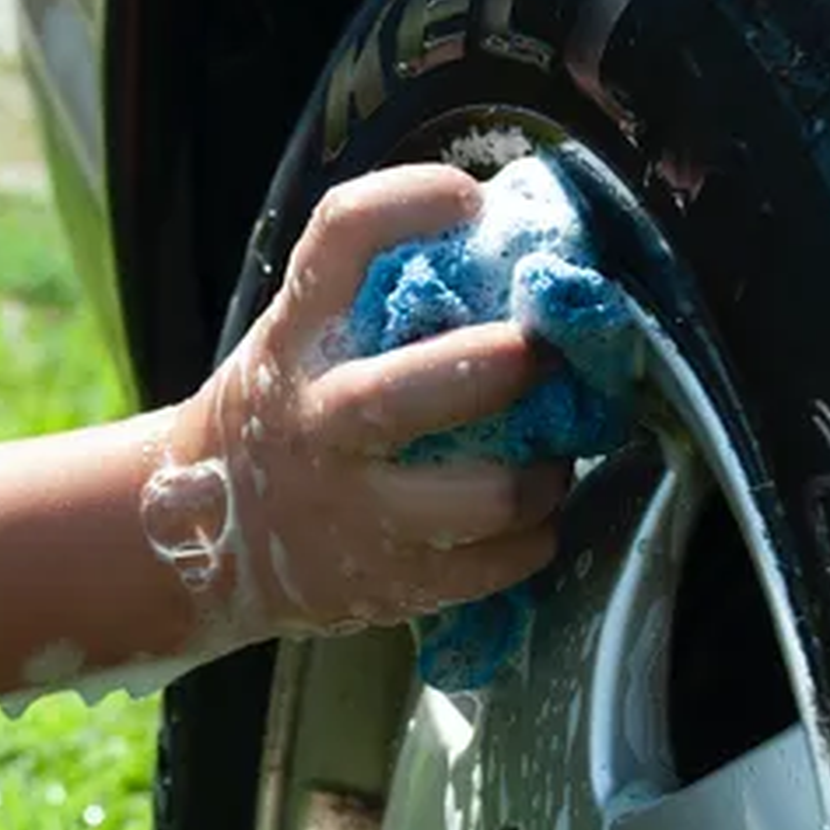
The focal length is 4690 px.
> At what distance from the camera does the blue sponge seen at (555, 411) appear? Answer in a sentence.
Relative to the camera, the blue sponge seen at (555, 411) sits at a depth of 102 cm.
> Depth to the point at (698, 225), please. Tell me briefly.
The point at (698, 225) sits 98 cm from the camera.
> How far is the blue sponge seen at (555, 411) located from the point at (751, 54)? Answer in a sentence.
The direct distance between the blue sponge seen at (555, 411) and the point at (751, 54) works out to 10 cm.
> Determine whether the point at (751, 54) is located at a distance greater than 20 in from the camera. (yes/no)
Yes
